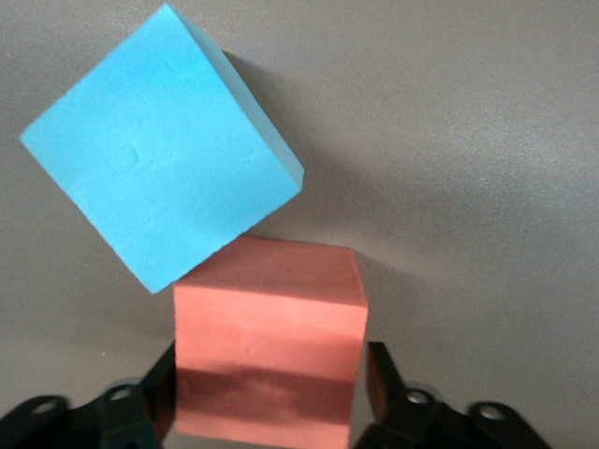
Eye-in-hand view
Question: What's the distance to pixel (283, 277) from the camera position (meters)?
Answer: about 0.129 m

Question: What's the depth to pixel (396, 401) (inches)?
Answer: about 4.3 in

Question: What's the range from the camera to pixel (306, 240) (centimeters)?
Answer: about 17.1 cm

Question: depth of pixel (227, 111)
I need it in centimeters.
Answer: about 9.8 cm

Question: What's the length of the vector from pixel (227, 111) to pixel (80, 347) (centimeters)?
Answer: about 16.3 cm

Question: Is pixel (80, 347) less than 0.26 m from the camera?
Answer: yes

